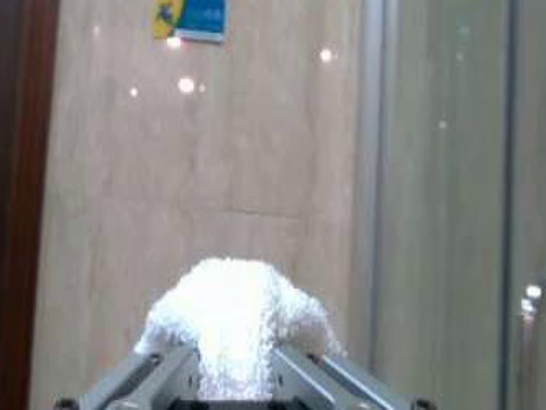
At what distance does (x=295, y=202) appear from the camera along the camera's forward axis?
86.4 cm

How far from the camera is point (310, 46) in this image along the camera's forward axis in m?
0.881

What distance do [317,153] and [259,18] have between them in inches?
7.47

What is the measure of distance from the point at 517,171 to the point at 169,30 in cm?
55.3

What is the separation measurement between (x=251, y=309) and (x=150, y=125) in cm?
69.9

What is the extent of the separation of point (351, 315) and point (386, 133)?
21.6 centimetres

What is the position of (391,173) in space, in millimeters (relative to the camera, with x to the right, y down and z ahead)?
(174, -37, 836)

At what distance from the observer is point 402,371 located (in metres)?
0.848

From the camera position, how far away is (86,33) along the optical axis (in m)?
0.838

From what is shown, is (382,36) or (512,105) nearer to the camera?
(512,105)

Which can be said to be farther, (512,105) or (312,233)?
(312,233)

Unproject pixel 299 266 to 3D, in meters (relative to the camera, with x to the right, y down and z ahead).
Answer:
(0.038, 0.072, 0.862)

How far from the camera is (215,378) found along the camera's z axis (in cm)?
17.0

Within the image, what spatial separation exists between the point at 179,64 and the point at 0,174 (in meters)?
0.359

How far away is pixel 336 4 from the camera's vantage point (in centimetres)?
88.9

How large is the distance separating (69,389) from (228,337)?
2.376ft

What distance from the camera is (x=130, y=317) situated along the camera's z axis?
2.709 feet

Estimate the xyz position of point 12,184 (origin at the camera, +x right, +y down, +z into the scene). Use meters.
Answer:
(-0.411, -0.024, 0.797)

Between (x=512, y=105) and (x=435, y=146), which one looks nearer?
(x=512, y=105)

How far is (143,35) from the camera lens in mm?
849

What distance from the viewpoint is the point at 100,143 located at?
833 mm
